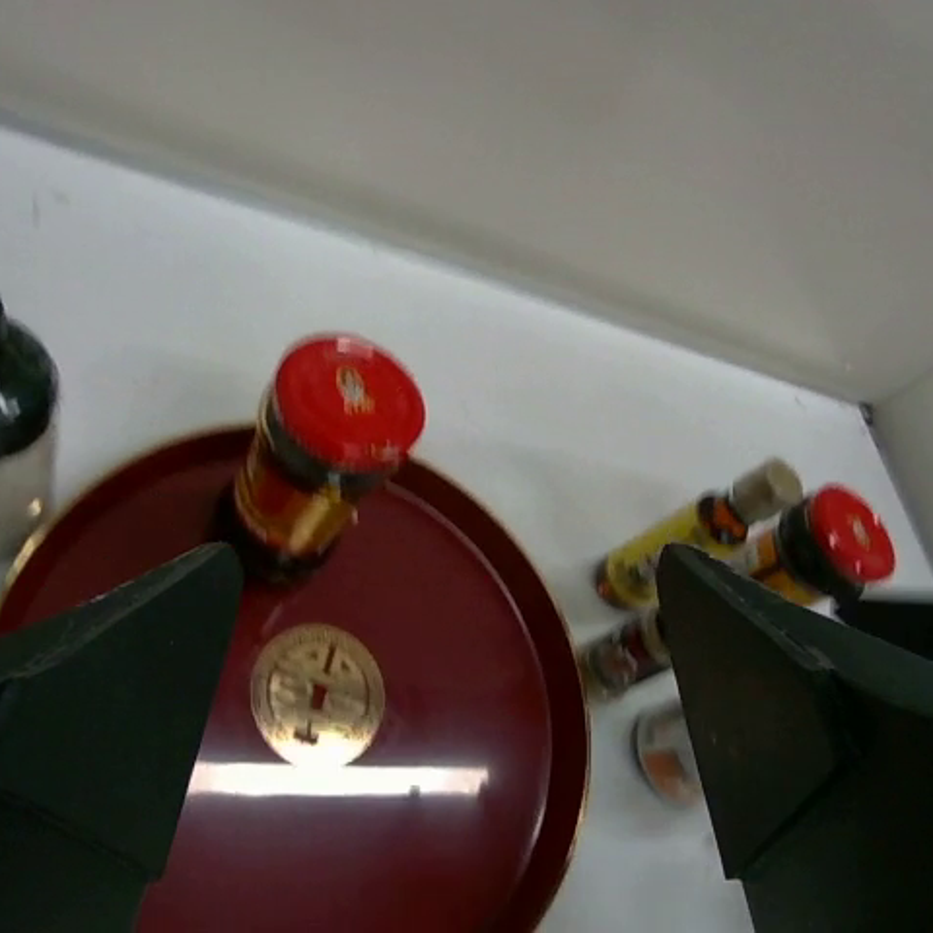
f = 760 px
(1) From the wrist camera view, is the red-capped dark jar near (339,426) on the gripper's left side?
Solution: yes
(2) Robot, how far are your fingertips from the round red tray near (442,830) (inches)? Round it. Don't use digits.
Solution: eleven inches
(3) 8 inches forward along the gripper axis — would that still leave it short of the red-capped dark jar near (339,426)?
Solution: no
